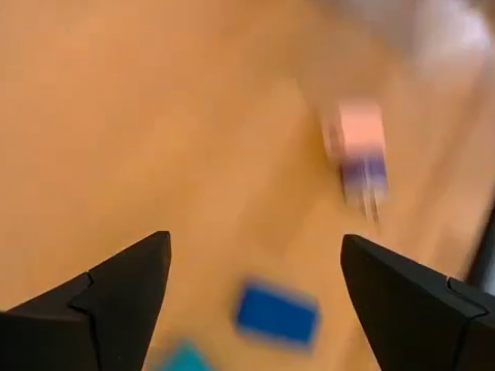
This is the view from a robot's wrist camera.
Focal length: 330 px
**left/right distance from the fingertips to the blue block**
right: 3.1 centimeters

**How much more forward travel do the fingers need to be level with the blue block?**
11.4 centimeters

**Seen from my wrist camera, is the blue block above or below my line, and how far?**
down: 12.5 centimeters

